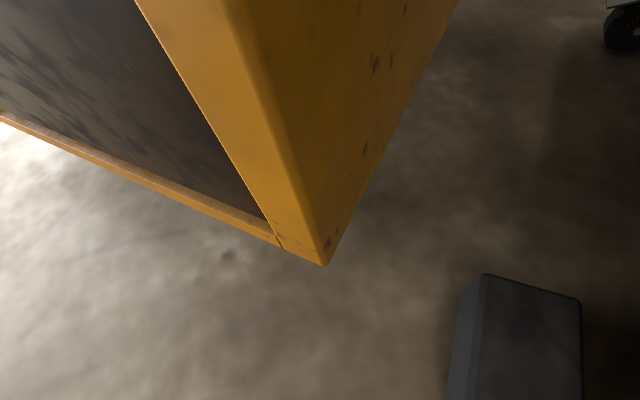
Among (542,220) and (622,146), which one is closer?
(542,220)

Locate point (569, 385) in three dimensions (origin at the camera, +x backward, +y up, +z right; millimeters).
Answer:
(-227, -139, 187)

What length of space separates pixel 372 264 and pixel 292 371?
15.0 cm

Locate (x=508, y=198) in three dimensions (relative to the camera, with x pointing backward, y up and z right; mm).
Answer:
(-399, 2, 248)

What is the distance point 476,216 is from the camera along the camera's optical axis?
0.391 meters

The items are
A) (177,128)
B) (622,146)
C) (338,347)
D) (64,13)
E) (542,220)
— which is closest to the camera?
(64,13)

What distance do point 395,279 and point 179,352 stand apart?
26.8 centimetres

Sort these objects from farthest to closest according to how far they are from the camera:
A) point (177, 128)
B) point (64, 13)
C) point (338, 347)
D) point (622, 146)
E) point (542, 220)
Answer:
1. point (622, 146)
2. point (542, 220)
3. point (338, 347)
4. point (177, 128)
5. point (64, 13)

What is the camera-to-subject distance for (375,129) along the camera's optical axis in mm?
226

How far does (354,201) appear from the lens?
0.241 m

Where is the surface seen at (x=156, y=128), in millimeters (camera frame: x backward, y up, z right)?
(-180, 43, -97)

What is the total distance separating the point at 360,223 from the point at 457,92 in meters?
0.296

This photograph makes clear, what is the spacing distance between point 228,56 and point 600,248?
450mm

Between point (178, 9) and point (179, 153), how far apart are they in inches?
5.13

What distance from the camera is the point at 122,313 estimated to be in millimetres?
387

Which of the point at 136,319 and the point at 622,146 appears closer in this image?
the point at 136,319

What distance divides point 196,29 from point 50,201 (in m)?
0.594

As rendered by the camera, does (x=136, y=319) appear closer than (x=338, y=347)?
No

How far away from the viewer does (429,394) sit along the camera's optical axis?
0.301m

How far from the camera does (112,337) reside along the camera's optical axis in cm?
37.2

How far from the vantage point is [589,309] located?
0.321 meters

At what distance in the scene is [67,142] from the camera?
321mm

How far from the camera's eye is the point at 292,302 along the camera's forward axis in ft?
1.199
